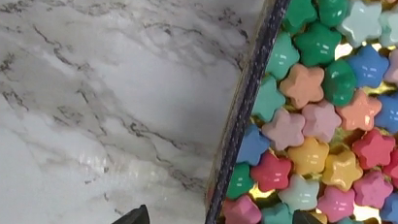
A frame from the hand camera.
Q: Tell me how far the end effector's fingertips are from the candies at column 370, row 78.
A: About 116 millimeters.
